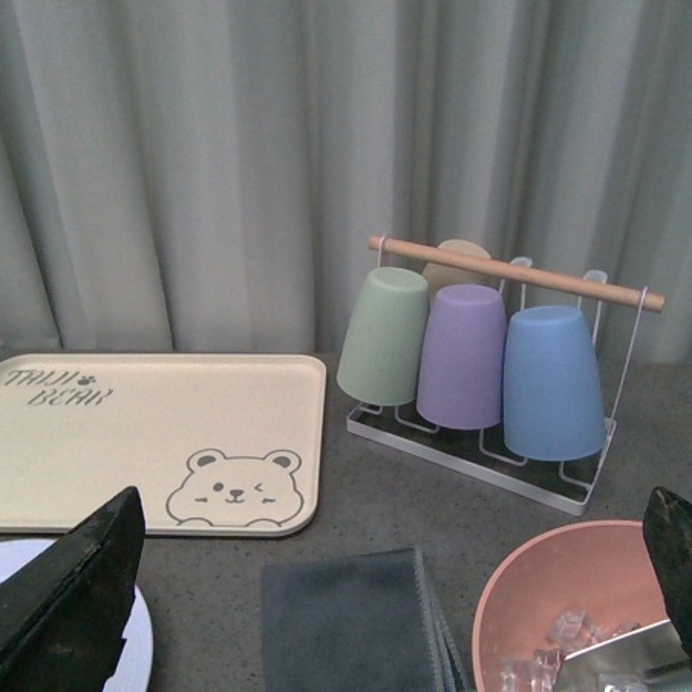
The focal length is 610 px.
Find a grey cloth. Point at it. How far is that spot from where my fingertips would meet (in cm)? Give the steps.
Where the fingertips would meet: at (379, 502), depth ≈ 10.0 cm
Grey cloth: at (359, 649), depth ≈ 39.3 cm
Forward = object depth − fingertip depth = 39.3 − 10.0 = 29.3 cm
Right of the fingertips ≈ 1.0 cm
Down from the fingertips ≈ 16.2 cm
Straight-line distance = √(forward² + right² + down²) = √(29.3² + 1.0² + 16.2²) = 33.5 cm
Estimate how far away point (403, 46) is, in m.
0.578
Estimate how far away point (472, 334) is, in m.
0.485
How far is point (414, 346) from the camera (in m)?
0.527
